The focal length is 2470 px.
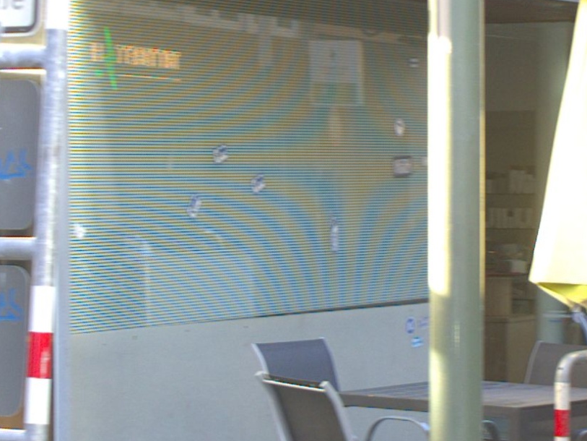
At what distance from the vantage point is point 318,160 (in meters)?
11.7

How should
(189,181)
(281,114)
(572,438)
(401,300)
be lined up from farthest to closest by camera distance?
1. (401,300)
2. (281,114)
3. (189,181)
4. (572,438)

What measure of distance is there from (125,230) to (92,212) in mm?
200

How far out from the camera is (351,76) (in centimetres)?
1200

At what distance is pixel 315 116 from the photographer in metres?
11.7

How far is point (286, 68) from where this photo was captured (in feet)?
37.5

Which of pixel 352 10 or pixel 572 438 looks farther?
pixel 352 10

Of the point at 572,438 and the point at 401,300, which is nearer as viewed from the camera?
the point at 572,438

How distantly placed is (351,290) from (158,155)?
1.85m

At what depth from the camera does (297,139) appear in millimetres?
11558

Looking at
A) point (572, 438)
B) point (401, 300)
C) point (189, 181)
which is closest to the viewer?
point (572, 438)

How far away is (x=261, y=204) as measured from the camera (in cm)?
1127

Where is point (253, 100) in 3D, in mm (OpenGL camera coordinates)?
(-181, 542, -11263)

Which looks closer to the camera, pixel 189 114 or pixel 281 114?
pixel 189 114

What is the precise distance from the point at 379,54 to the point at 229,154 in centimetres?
158

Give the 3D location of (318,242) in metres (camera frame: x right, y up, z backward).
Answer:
(0.12, -0.10, -11.76)

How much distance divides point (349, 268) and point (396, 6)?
4.59 ft

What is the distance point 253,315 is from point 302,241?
1.90 ft

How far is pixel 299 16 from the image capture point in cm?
1157

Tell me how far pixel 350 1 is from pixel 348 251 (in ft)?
3.94

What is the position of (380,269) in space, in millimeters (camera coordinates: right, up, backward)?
(432, -241, -12302)

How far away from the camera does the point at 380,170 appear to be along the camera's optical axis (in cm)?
1227

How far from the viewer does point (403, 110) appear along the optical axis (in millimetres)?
12483
